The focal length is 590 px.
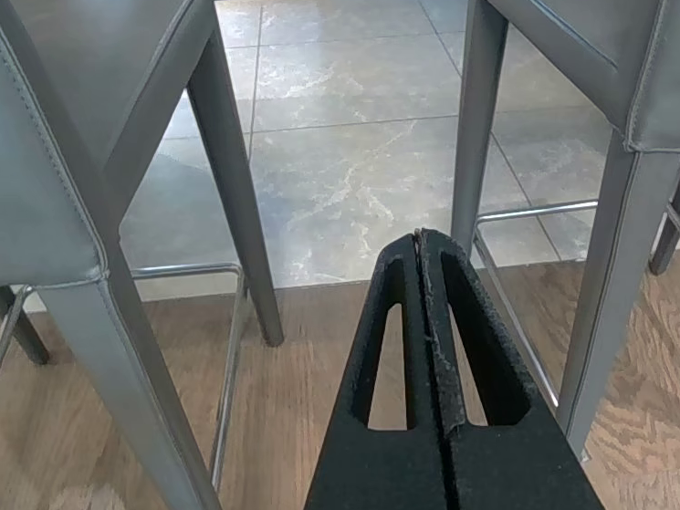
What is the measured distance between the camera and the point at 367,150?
1404mm

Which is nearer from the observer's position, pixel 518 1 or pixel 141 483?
pixel 518 1

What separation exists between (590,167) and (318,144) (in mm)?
636

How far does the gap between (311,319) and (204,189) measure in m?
0.478

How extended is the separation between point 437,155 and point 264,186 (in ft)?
1.333

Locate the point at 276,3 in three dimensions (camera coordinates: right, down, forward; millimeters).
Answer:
(-232, -933, 2226)

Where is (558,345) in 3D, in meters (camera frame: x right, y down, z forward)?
(0.355, 0.148, 0.930)

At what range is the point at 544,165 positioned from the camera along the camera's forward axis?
1316 millimetres

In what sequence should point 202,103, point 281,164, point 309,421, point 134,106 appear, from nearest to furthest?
point 134,106, point 202,103, point 309,421, point 281,164

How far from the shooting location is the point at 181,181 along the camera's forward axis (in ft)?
4.443

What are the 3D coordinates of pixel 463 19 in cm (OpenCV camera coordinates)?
(42.4, -80.1, 200.4)

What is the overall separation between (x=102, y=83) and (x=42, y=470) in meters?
0.644

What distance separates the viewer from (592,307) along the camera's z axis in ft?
1.595

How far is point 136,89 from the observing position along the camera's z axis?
15.53 inches

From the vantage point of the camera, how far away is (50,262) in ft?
1.020

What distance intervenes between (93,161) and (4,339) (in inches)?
24.11

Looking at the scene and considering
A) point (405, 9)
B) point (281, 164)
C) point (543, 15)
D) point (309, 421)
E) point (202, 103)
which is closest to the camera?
point (543, 15)

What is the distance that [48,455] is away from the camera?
0.842 metres

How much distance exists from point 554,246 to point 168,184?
844mm

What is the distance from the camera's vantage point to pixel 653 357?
886 millimetres

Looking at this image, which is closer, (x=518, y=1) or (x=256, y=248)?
(x=518, y=1)

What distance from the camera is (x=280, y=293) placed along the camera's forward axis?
3.489ft

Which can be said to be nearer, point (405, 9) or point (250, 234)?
point (250, 234)
